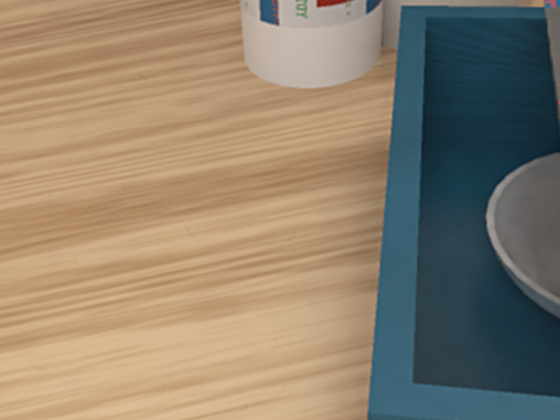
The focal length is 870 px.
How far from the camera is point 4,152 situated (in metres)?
0.499

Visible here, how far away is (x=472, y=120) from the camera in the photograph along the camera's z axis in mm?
475

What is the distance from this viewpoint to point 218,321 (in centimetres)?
38.7

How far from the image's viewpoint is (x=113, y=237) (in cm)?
43.5

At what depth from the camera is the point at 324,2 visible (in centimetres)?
50.4

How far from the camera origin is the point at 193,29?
0.606 meters
